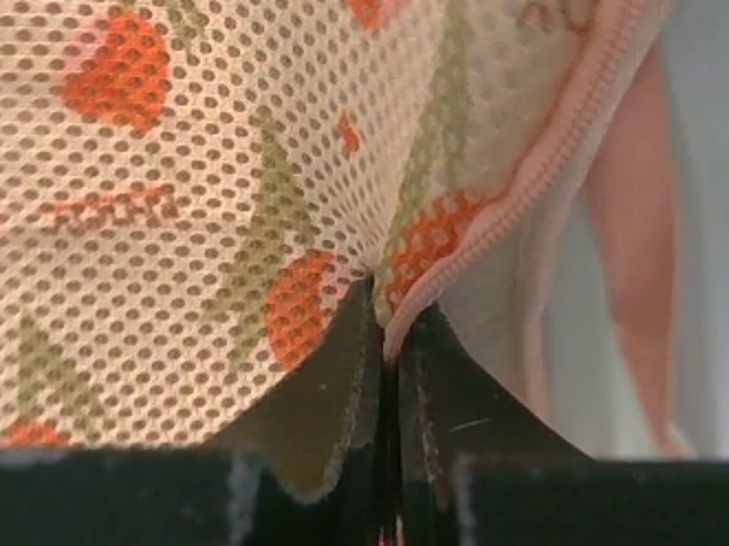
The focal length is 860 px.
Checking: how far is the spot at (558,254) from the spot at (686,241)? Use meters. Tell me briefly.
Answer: 0.025 metres or so.
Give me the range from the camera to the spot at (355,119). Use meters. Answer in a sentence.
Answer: I'd say 0.136 metres.
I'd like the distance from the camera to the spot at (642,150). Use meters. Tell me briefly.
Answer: 0.159 metres, roughly.
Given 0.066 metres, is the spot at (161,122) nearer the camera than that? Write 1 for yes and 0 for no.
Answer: 0
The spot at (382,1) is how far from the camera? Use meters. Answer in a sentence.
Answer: The spot at (382,1) sits about 0.123 metres away.
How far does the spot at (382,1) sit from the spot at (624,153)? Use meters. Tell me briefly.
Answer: Around 0.063 metres, point to point.
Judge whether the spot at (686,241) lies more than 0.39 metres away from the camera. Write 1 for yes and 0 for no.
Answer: 0
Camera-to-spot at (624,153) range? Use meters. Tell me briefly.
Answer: 0.161 metres.
